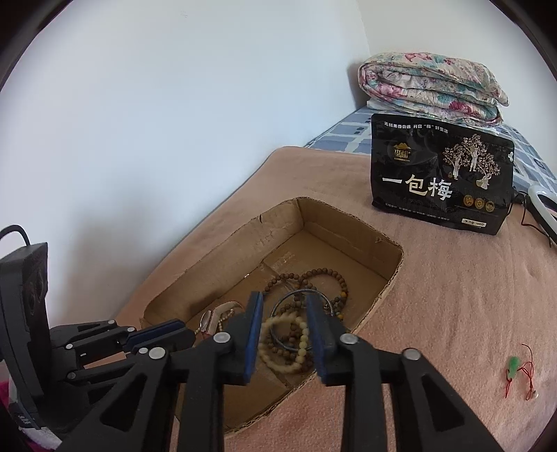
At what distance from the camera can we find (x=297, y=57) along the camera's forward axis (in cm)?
48.4

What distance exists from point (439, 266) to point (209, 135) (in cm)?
46.0

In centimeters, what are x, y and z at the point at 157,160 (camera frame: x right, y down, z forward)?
(-21.8, -14.4, 32.1)

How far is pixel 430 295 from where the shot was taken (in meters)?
0.20

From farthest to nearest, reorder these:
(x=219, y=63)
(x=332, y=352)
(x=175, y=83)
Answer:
(x=219, y=63) → (x=175, y=83) → (x=332, y=352)

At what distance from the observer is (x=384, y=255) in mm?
208

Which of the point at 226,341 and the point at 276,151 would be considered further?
the point at 276,151

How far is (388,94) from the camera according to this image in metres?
0.70

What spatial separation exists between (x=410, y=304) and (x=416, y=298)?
11 mm

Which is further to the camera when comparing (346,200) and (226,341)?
(346,200)

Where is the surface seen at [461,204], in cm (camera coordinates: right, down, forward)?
(26.3, -5.2, 22.4)

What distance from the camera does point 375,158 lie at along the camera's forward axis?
275 mm

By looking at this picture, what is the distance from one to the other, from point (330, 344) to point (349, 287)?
170 mm

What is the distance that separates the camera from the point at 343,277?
24.3 centimetres

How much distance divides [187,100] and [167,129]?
0.234ft

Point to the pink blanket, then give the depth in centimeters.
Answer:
(453, 313), 17.2 centimeters

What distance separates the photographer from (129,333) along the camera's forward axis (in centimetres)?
13.1

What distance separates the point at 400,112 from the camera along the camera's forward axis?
2.414 ft
